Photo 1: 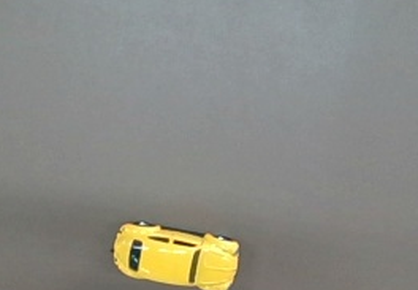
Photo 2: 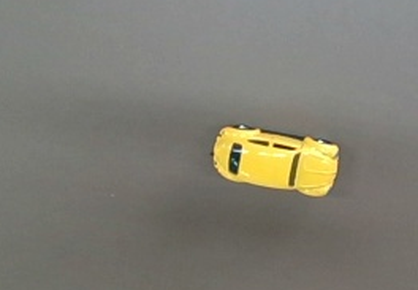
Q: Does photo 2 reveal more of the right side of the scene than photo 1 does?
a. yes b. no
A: b.
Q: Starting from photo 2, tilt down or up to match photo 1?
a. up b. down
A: a.
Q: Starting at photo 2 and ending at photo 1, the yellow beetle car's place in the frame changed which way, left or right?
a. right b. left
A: b.
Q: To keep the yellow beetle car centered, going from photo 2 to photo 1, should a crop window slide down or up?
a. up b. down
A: b.
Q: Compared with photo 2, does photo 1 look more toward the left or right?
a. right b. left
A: a.
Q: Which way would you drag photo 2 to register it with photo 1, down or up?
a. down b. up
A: a.
